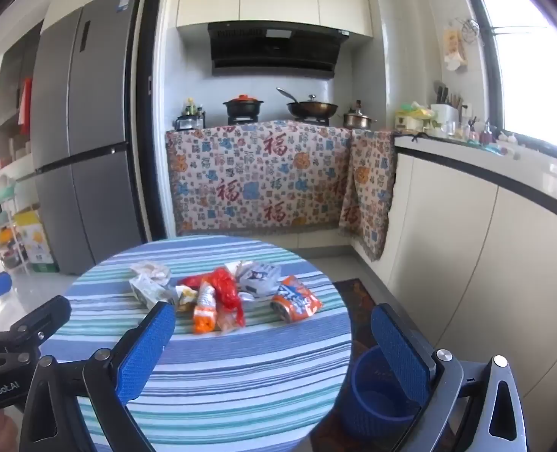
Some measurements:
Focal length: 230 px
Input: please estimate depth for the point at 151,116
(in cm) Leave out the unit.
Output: 89.4
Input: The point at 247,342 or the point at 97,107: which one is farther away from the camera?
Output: point at 97,107
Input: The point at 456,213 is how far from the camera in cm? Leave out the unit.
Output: 58.3
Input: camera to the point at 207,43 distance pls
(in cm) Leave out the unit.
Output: 126.4
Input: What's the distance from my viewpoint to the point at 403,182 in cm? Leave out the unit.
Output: 86.6
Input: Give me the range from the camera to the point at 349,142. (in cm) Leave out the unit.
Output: 114.4
